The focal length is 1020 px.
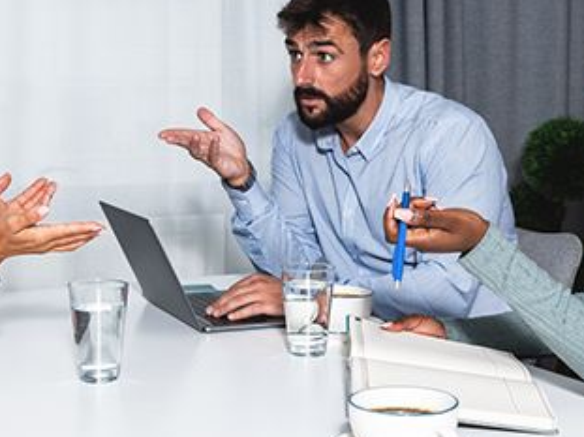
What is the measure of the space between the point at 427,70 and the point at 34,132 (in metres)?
1.18

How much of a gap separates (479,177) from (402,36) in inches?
40.8

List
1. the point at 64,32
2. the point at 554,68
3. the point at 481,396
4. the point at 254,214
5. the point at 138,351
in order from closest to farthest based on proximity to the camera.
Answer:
the point at 481,396 → the point at 138,351 → the point at 254,214 → the point at 64,32 → the point at 554,68

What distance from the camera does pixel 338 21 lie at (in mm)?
2251

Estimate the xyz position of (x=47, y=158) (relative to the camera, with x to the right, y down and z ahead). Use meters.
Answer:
(-0.65, -0.16, 2.71)

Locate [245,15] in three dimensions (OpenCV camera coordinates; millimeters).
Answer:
(-133, -574, 2874)

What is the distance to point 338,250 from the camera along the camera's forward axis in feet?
7.55

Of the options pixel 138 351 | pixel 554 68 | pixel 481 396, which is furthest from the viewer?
pixel 554 68

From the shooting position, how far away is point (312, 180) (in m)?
2.35

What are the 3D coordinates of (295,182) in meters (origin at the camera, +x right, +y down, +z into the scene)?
(0.01, -0.08, 2.39)

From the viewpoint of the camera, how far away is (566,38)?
10.6 feet

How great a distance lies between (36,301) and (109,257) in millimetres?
912

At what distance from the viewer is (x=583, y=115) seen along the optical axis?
3.31 m

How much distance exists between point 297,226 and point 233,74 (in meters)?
0.70

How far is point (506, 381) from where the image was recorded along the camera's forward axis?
1.27 m

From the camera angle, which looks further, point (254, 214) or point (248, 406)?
point (254, 214)

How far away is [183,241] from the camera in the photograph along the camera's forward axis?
9.56 ft

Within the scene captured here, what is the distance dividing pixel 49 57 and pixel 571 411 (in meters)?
1.87

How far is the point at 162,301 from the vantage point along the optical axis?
70.9 inches

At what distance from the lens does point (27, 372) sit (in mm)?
1423

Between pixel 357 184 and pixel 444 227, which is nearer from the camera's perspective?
pixel 444 227

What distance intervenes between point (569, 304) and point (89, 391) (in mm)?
622

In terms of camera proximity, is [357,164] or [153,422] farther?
[357,164]
